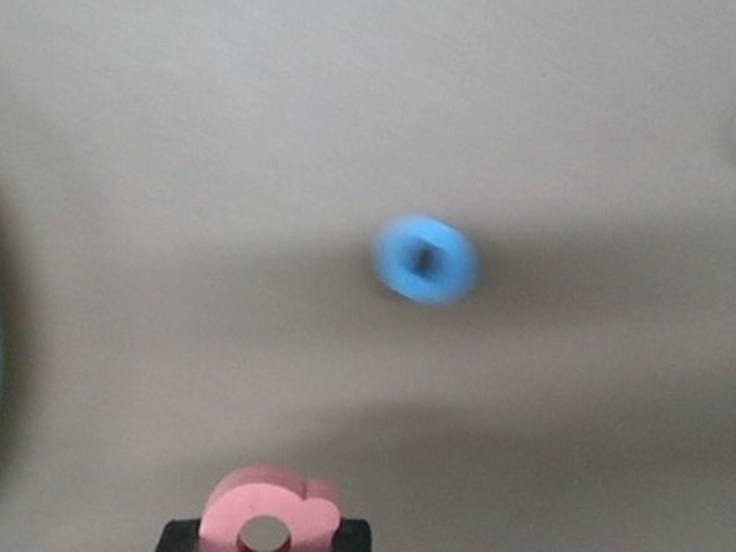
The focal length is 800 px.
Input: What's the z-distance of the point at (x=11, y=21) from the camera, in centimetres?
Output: around 23.5 cm
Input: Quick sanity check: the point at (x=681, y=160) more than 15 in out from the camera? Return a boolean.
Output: false
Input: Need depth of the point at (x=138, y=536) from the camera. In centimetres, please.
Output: around 26.4 cm
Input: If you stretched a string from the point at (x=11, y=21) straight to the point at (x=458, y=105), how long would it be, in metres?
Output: around 0.140 m
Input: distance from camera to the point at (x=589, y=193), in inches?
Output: around 9.5 in
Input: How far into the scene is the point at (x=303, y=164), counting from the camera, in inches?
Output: around 9.5 in
